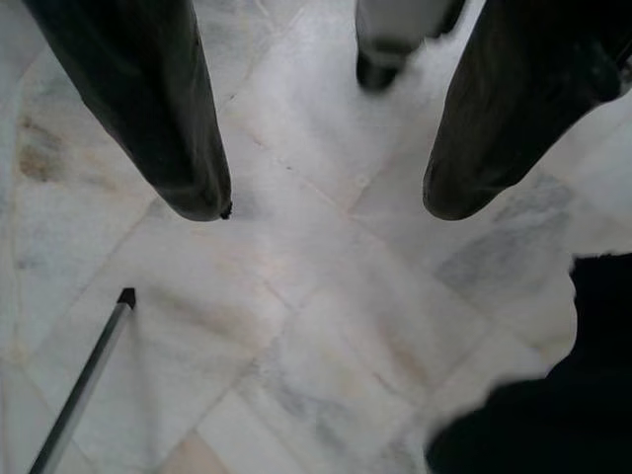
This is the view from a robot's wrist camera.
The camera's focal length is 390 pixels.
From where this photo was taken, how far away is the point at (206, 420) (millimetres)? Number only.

726

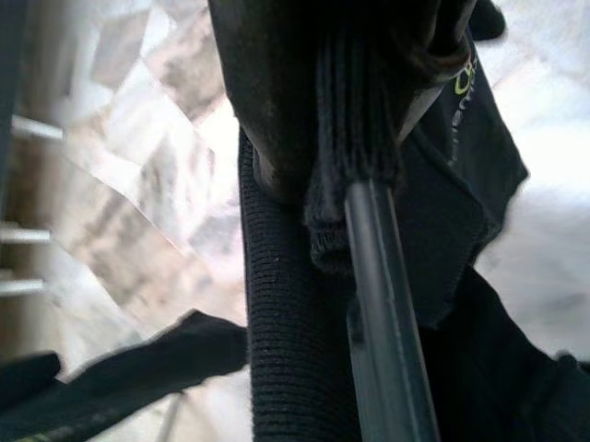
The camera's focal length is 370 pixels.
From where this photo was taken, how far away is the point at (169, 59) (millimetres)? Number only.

1145

